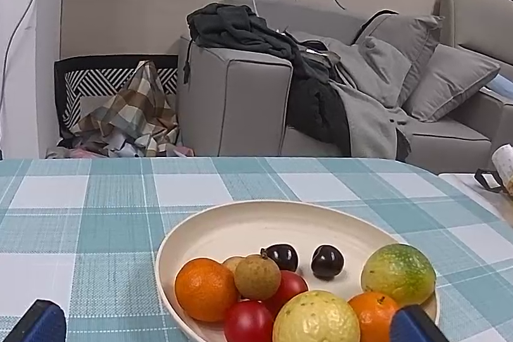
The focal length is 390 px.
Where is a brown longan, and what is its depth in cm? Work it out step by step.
Position in the image: (257, 277)
Edges: (234, 278), (280, 278)
Apparent size = 280 - 234 = 46 px
Actual size: about 2.7 cm
Distance from the camera = focal length * actual size / apparent size = 390 * 2.7 / 46 = 22.9 cm
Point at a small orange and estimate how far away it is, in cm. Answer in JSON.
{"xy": [372, 322], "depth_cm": 20.3}
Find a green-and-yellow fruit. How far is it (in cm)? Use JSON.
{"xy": [398, 274], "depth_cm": 22.9}
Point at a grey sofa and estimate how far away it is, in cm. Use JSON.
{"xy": [443, 140], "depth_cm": 122.3}
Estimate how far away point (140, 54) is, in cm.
156.3
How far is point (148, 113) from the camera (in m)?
1.526
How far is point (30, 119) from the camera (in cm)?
106.2
